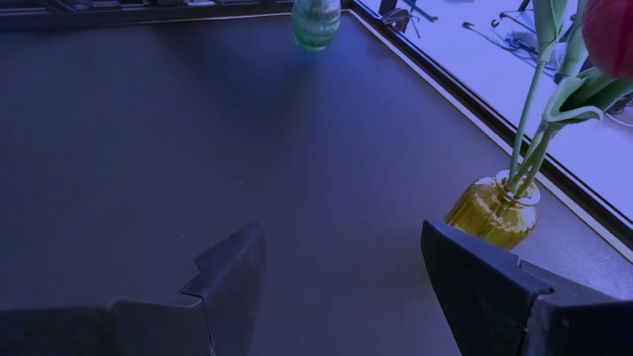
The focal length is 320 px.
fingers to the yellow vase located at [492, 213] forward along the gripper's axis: 14.1 centimeters.
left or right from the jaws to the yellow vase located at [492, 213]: Right.
